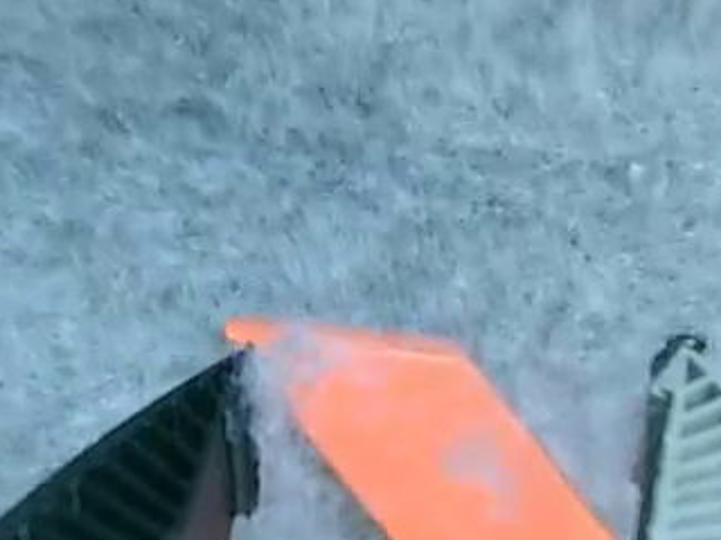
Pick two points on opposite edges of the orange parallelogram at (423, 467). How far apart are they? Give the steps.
Real size ≈ 2.5 cm
Edge pixels: (367, 512), (504, 402)
Size in pixels = √((504 - 367)² + (512 - 402)²) = 176 px
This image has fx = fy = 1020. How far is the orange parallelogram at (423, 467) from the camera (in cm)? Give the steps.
Distance = focal length · real size / size in pixels = 1020 · 2.5 / 176 = 14.5 cm
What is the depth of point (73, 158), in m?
0.148
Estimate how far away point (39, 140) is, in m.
0.148
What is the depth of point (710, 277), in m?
0.149
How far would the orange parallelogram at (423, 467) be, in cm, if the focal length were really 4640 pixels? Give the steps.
Distance = focal length · real size / size in pixels = 4640 · 2.5 / 176 = 65.9 cm
